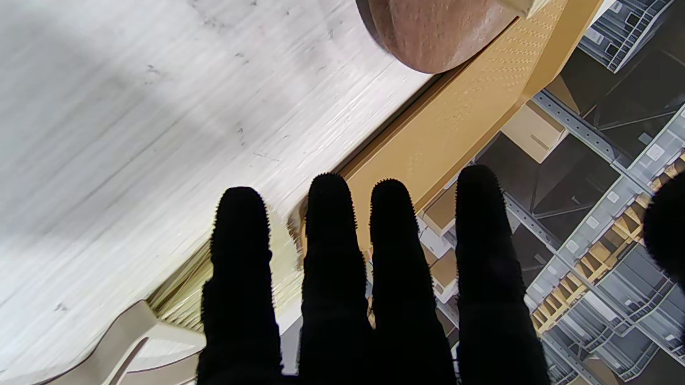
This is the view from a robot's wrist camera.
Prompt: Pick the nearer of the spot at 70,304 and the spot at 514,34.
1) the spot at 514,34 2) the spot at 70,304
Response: 2

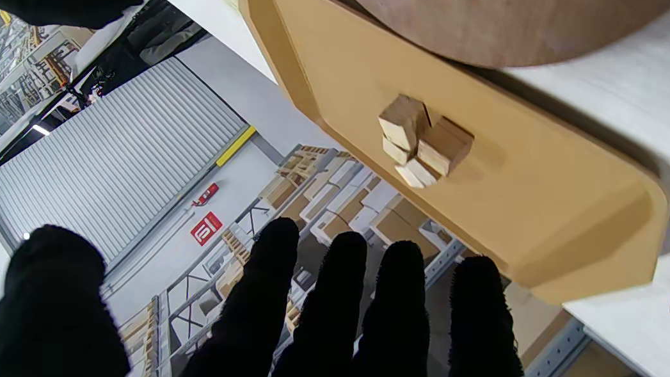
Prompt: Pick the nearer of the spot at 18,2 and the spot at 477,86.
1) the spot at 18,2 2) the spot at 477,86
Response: 1

